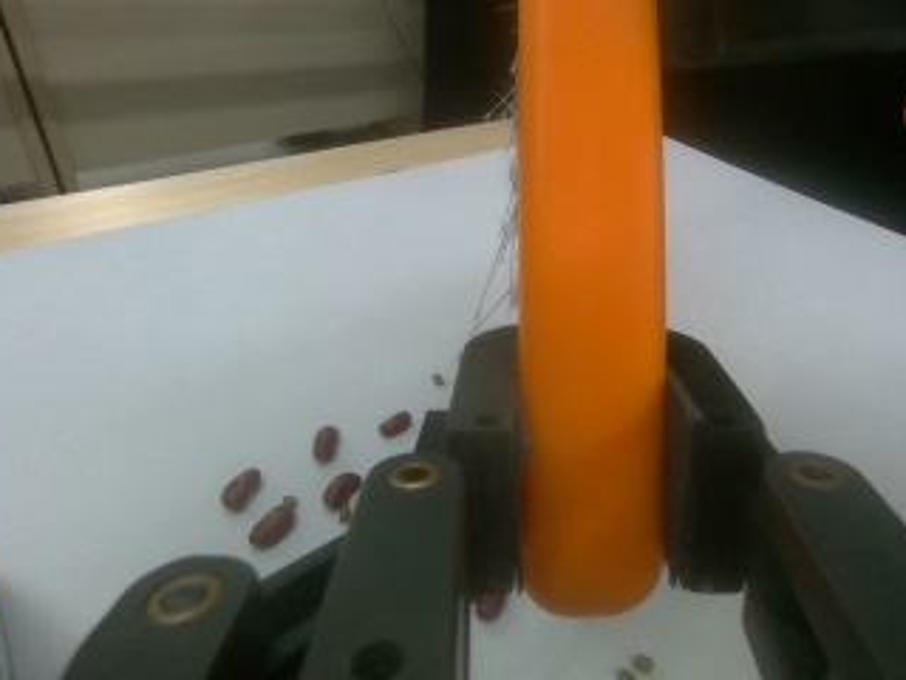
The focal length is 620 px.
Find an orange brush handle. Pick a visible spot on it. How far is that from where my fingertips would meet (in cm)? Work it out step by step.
Where the fingertips would meet: at (573, 381), depth ≈ 11.4 cm
Orange brush handle: at (593, 315), depth ≈ 8.6 cm
Forward = object depth − fingertip depth = 8.6 − 11.4 = -2.8 cm
Right of the fingertips ≈ 0.0 cm
Down from the fingertips ≈ -1.1 cm
Distance = √(forward² + right² + down²) = √((-2.8)² + 0.0² + (-1.1)²) = 3.0 cm
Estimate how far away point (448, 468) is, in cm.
7.2
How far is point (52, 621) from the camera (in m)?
0.17
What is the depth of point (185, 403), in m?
0.24
